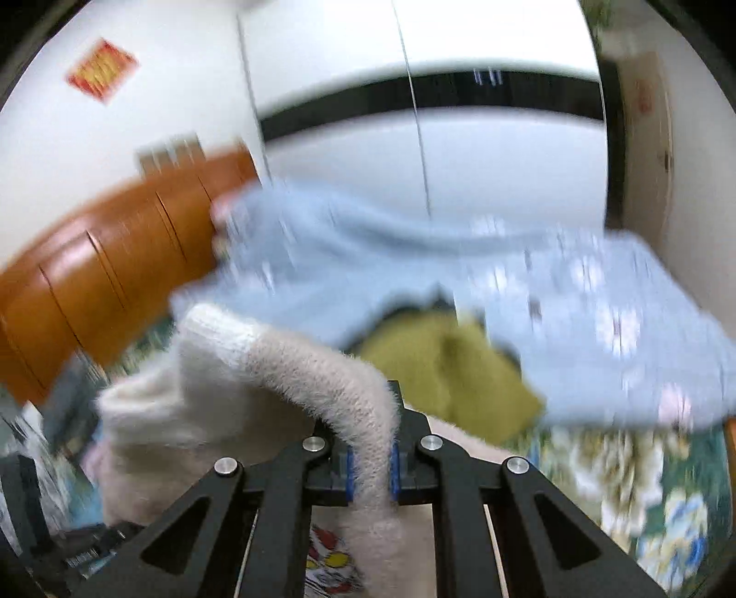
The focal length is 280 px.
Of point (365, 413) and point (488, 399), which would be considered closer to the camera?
point (365, 413)

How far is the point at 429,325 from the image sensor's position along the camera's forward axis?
0.462m

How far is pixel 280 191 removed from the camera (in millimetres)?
1109

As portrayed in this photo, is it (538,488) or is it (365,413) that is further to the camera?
(365,413)

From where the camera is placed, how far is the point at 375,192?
4.754ft

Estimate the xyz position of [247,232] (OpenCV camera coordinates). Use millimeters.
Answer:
(-502, -346, 1080)

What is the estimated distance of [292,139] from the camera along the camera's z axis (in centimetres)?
142.3

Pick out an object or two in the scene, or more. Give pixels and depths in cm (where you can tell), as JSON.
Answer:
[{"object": "olive knit garment", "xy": [451, 368], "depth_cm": 42.5}, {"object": "sweater", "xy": [285, 382], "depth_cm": 8.3}, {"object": "orange wooden headboard", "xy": [115, 267]}, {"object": "pale blue duvet", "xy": [460, 276]}]

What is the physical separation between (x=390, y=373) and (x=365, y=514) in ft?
1.215

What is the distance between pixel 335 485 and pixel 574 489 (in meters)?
0.501

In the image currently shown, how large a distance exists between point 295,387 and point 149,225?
1310 mm

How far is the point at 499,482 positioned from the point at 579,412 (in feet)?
1.660

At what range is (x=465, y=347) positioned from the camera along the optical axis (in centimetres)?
42.5

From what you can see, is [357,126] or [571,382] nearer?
[571,382]

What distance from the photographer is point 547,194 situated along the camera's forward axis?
1.096m

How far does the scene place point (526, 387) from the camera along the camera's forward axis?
433mm

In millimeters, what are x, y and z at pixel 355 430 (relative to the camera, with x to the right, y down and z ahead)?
(-4, 35, 81)

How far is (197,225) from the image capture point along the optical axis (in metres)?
1.129
